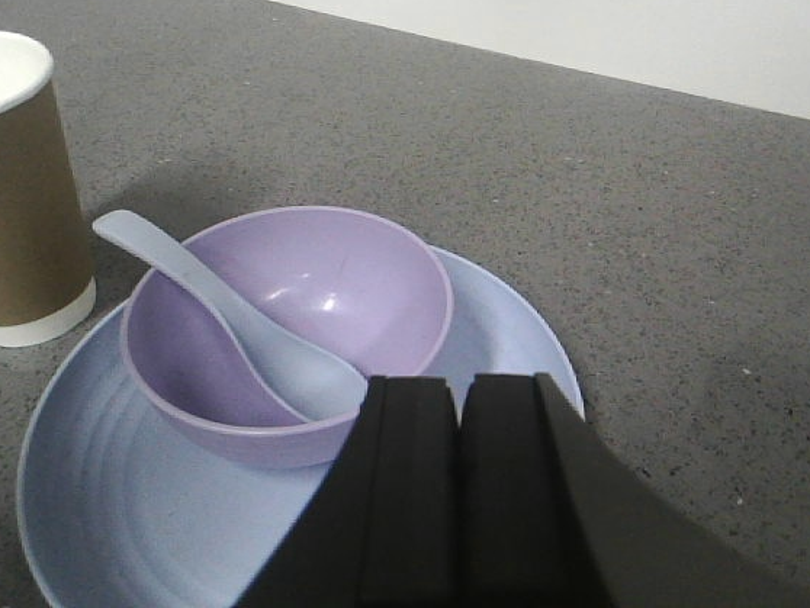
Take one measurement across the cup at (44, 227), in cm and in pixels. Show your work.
Physical span ≈ 14.3 cm
Opposite edges: (44, 340), (45, 48)
Apparent span = √((45 − 44)² + (340 − 48)²) = 292 px
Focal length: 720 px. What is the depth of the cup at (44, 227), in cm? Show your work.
Depth = focal length × physical span / apparent span = 720 × 14.3 / 292 = 35.3 cm
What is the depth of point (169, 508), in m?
0.29
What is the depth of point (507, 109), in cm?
57.2
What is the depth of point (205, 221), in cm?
44.1
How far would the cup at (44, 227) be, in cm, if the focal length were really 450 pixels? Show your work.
Depth = focal length × physical span / apparent span = 450 × 14.3 / 292 = 22.0 cm
